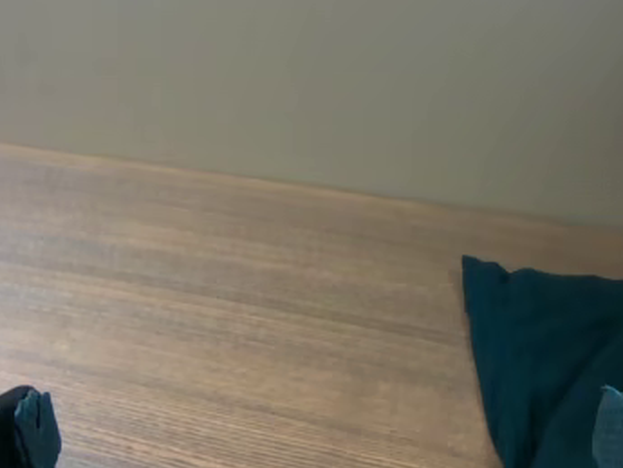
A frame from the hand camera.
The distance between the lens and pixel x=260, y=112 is 61.2 cm.
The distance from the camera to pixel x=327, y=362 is 39.1 cm.
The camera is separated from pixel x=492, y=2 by 51.2 cm.
